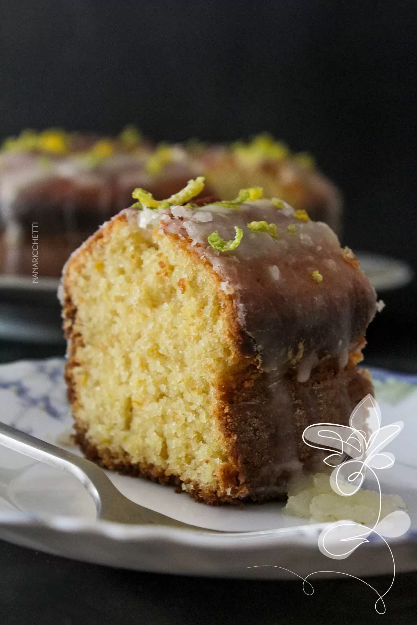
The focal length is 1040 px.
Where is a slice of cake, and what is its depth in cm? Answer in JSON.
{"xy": [214, 341], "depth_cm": 25.6}
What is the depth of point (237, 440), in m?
0.261
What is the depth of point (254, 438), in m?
0.263
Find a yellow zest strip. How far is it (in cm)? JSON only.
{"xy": [173, 199], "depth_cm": 27.3}
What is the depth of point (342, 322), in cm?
27.1
